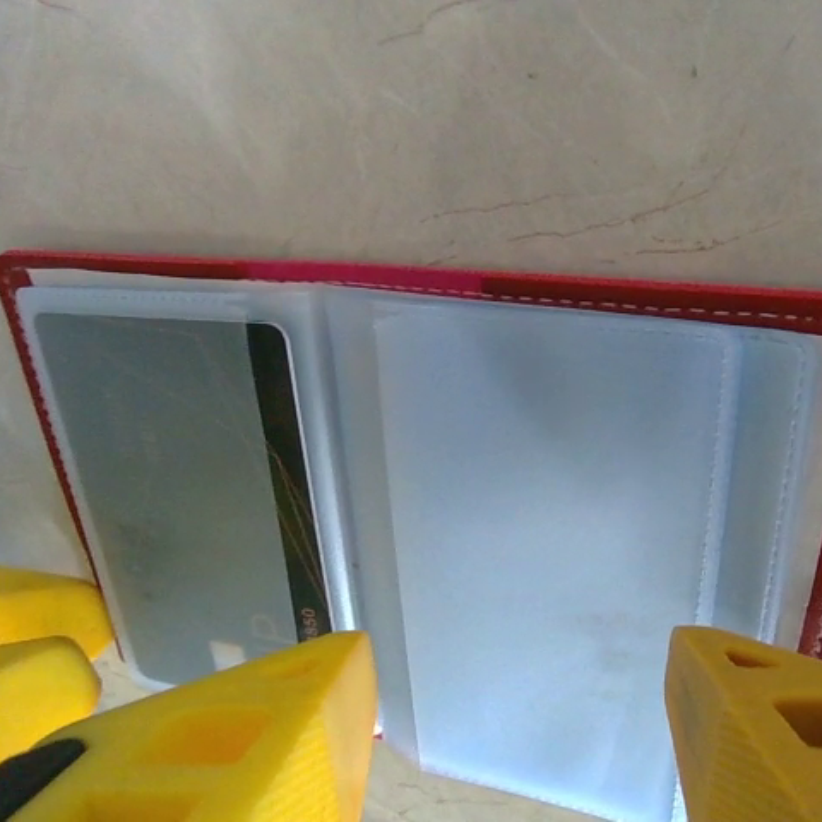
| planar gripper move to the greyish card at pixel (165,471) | left: 0.07 m / up: 0.01 m |
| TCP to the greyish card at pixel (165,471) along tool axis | 0.04 m |
